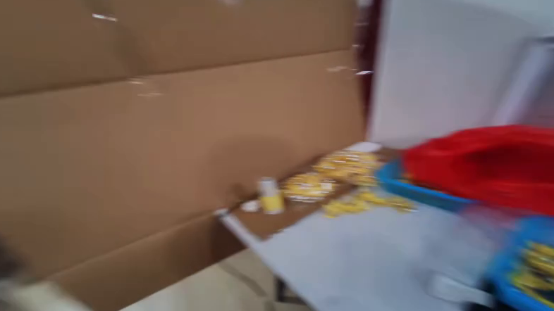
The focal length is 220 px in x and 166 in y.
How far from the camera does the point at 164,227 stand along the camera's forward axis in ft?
1.518

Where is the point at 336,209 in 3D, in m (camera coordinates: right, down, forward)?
(0.127, 0.154, 0.455)

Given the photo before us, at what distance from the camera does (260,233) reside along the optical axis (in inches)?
16.86

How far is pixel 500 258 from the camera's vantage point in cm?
28.2

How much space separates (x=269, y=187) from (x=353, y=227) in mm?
195

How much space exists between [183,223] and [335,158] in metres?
0.392

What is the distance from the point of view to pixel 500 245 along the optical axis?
307 mm

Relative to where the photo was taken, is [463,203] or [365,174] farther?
[365,174]

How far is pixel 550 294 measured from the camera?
0.229 metres

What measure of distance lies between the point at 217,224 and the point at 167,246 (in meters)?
0.115

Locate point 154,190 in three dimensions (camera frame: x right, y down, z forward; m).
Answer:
(-0.229, 0.092, 0.448)

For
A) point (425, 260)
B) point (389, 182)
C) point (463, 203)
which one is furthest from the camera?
point (389, 182)

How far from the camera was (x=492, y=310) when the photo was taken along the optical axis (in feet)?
0.738

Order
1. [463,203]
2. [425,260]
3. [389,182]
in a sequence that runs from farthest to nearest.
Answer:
[389,182] → [463,203] → [425,260]

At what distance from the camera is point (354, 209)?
44.4 centimetres

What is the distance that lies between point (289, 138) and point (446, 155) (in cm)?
36.3

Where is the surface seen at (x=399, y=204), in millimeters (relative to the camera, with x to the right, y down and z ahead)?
(259, 136, 435)

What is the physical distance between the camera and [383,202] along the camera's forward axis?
1.484 ft

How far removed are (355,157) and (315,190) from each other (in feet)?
0.479

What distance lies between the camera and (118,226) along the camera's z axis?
44.3cm

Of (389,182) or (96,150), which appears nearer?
(96,150)

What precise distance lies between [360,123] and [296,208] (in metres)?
0.474
